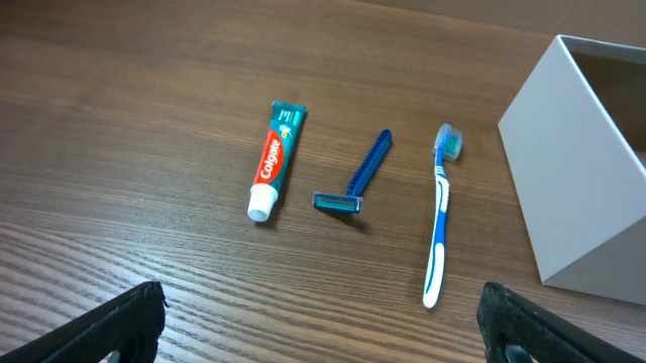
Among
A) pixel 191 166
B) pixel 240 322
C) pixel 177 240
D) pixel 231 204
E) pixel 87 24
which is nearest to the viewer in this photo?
pixel 240 322

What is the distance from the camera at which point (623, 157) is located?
7.25 inches

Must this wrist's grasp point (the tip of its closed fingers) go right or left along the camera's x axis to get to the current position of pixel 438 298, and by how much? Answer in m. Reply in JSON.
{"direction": "right", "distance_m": 0.080}

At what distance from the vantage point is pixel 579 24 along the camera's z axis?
511 mm

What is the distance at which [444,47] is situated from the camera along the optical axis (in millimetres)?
463

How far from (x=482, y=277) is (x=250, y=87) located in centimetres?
29.2

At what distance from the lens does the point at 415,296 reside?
0.743ft

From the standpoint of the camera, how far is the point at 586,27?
51.3 cm

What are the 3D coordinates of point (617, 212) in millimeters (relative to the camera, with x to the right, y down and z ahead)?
(164, 17, 182)

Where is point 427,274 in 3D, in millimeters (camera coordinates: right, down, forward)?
(72, 65, 228)

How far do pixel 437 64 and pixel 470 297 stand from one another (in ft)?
1.039

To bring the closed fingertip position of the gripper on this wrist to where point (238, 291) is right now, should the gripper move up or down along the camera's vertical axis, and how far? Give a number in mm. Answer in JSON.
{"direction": "down", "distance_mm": 39}

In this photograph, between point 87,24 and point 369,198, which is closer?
point 369,198

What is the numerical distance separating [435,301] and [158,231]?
202 mm

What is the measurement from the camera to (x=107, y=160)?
0.915 ft

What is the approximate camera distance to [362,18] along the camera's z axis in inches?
19.65

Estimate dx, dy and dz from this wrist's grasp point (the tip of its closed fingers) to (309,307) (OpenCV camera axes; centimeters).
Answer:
(-0.9, 4.9, 12.1)

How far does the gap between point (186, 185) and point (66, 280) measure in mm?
101

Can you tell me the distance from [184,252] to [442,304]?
0.184 meters

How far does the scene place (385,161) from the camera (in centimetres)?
30.7

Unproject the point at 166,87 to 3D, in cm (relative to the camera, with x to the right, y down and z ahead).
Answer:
(-17.0, -10.2, 35.0)

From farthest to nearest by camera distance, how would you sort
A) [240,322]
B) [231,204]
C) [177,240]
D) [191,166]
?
[191,166]
[231,204]
[177,240]
[240,322]

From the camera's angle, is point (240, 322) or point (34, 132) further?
point (34, 132)

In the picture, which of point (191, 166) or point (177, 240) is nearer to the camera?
point (177, 240)

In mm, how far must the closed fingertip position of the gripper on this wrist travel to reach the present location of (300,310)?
130

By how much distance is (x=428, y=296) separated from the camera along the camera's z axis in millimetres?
217

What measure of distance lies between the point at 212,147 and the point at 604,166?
291mm
